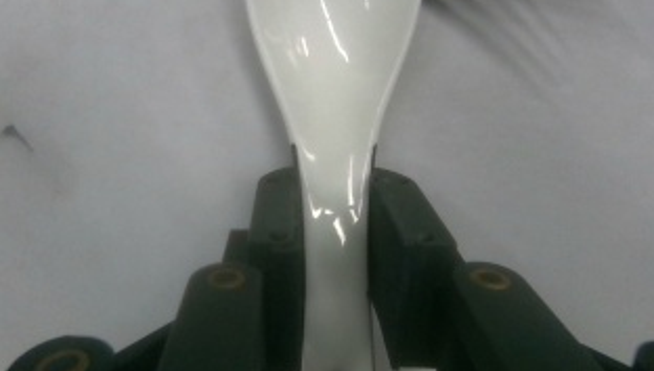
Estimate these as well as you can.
(1) Tell me the distance from the viewpoint to the surface at (51, 160). No need to be exact.
Solution: Roughly 4 in.
(2) How far is the white spoon at (334, 49) from me, looking through this camera? No need to be exact.
Solution: Depth: 4 in.
(3) Distance of the surface at (38, 101) from the lens? No need to be exact.
Solution: Its depth is about 4 in.
(4) Which is farther away in this picture, the surface at (349, 246) or the surface at (216, 34)?
Solution: The surface at (216, 34) is further away.
